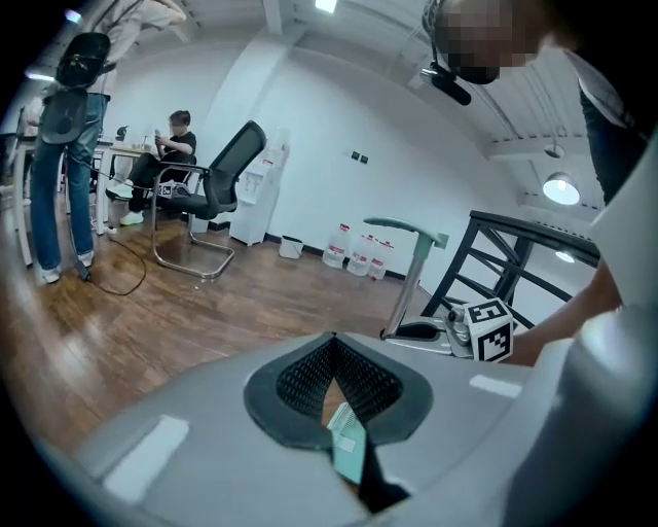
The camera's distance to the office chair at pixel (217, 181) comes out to 0.71 meters.
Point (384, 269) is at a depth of 1.99 meters.
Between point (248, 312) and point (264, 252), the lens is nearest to point (248, 312).
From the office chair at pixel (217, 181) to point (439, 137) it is 2.62 meters.
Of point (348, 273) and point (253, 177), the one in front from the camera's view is point (253, 177).
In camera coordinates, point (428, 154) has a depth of 1.64 meters.
